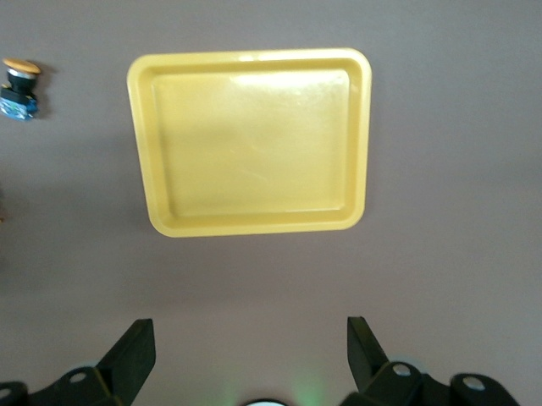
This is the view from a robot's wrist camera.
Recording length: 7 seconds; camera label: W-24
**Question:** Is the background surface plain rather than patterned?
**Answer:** Yes, it's plain

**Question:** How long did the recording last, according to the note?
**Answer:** The recording lasted 7 seconds.

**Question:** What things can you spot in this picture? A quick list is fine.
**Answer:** Yellow tray, small blue-and-black object with an orange top, black gripper fingers

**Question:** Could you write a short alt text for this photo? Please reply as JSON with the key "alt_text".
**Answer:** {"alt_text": "An empty yellow tray on a plain grey surface, seen from above with black gripper fingers at the bottom edge"}

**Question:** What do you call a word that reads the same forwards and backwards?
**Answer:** A palindrome

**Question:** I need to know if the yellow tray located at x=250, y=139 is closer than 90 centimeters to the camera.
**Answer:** Yes

